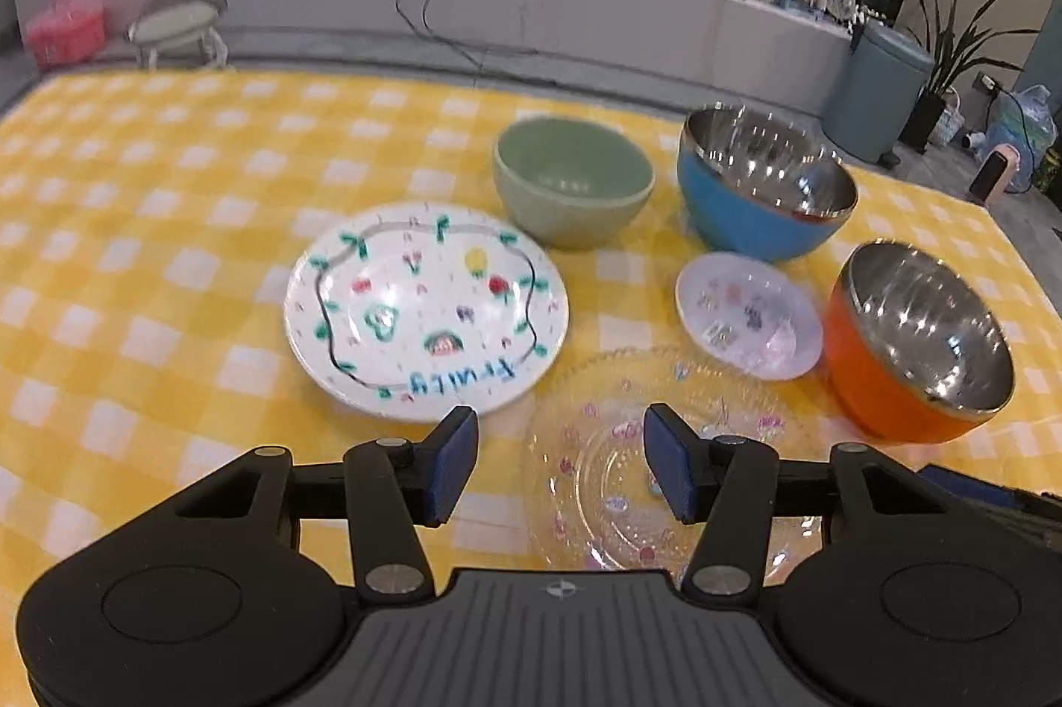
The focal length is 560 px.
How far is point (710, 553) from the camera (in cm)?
6.5
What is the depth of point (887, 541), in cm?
5.9
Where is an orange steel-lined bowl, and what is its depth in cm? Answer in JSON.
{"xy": [919, 343], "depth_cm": 28.5}
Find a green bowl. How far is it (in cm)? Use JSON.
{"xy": [573, 179], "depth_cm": 35.9}
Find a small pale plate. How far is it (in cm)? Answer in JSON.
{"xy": [748, 314], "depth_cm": 32.7}
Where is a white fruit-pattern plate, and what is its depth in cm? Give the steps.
Position in the image: (427, 310)
Endpoints: (283, 313), (568, 313)
Size in pixels = 568 − 283 = 285 px
Actual size ≈ 14.6 cm
Depth = focal length × actual size / size in pixels = 560 × 14.6 / 285 = 28.7 cm
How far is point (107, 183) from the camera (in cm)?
30.8
